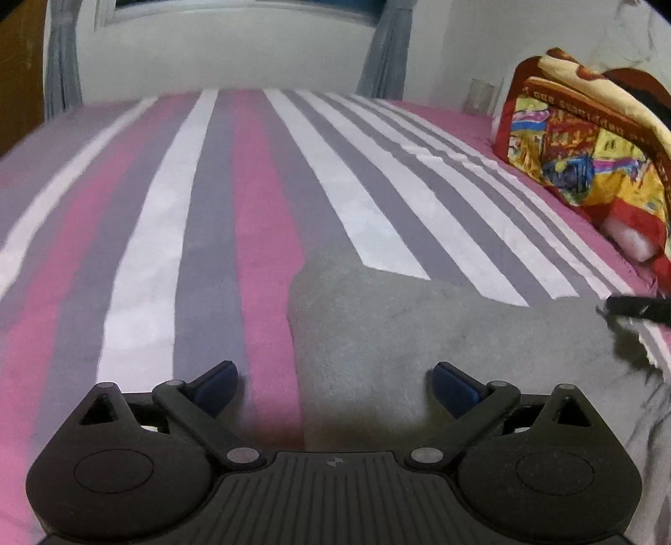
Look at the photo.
I'd like to know the distance between pixel [317, 47] and pixel [389, 138]. [centimetres] Just the number.
128.2

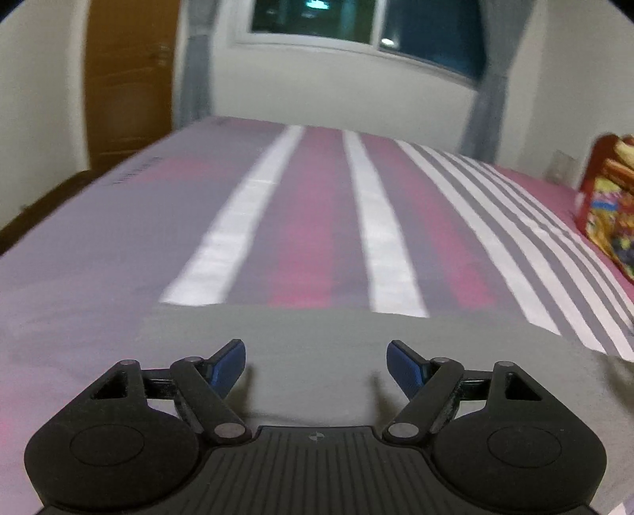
I'd like to know the distance between pixel [514, 195] and pixel [356, 441]. [centimetres] Just the number.
90.6

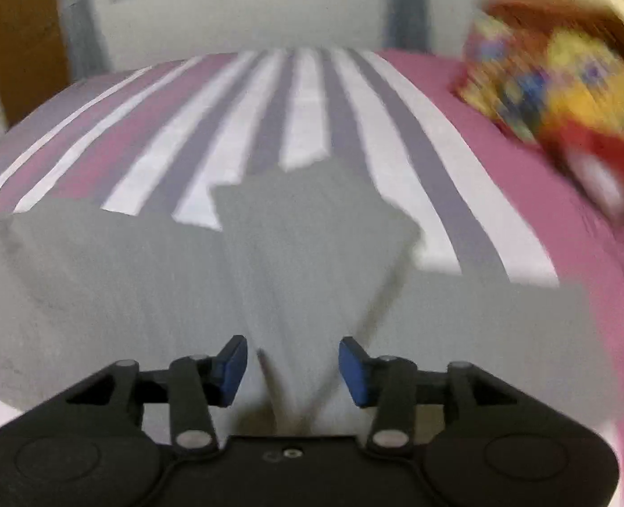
I'd like to know the distance between pixel [61, 100] and pixel [510, 234]. [centimetres] Just the number.
114.4

